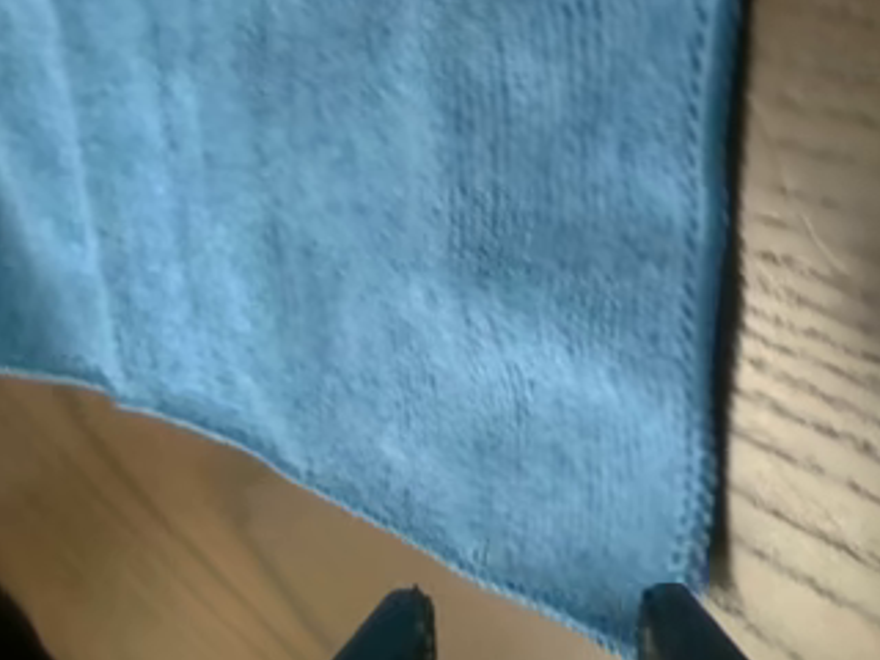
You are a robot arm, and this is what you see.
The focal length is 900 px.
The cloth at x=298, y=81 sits 11.1 cm from the gripper's fingertips.
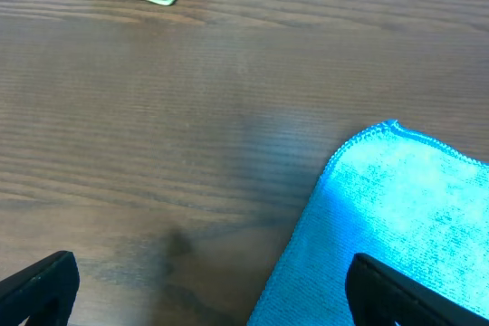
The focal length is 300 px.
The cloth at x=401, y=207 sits 14.7 cm from the gripper's fingertips.
